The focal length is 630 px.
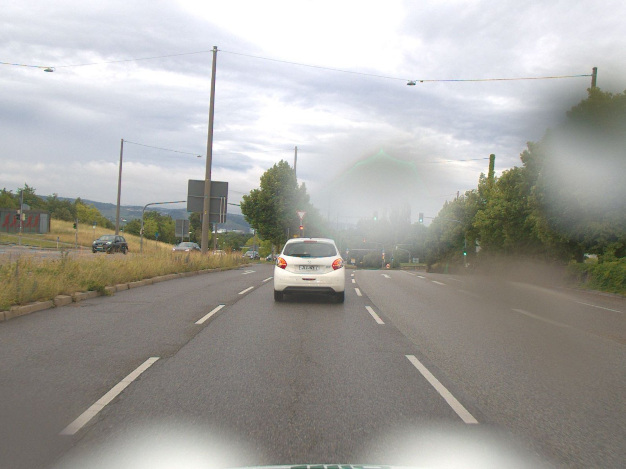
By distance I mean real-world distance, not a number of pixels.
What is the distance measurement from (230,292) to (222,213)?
67.6 ft

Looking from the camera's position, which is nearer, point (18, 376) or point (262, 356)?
point (18, 376)

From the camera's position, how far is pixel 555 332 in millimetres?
10345

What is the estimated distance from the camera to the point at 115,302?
1410 centimetres

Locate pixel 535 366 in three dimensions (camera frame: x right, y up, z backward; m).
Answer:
(2.64, -1.49, -7.54)

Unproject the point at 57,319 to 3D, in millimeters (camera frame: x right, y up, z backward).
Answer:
(-4378, -1394, -10789)

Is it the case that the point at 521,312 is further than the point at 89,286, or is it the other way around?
the point at 89,286

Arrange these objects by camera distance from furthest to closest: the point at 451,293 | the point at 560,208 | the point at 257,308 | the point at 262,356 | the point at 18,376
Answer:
1. the point at 560,208
2. the point at 451,293
3. the point at 257,308
4. the point at 262,356
5. the point at 18,376

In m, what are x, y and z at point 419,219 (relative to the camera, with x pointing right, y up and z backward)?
(11.60, 1.51, -69.13)

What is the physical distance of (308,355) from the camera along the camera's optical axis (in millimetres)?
7928

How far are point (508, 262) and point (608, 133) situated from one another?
48.2 ft

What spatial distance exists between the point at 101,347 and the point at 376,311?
19.6 feet

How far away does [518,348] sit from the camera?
8.74m

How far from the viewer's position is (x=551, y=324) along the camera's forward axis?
11.2 m

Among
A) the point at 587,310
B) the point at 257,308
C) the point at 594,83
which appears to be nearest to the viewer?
the point at 257,308

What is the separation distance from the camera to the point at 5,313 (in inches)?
418

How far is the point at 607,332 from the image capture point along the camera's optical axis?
1067 centimetres

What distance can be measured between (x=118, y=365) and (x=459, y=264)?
74.5m

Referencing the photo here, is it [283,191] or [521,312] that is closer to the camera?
[521,312]

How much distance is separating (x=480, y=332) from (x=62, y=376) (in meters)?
6.52

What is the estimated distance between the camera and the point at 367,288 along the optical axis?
64.1 feet

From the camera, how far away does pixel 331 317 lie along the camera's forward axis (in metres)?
11.6

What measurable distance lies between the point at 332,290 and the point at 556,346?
228 inches
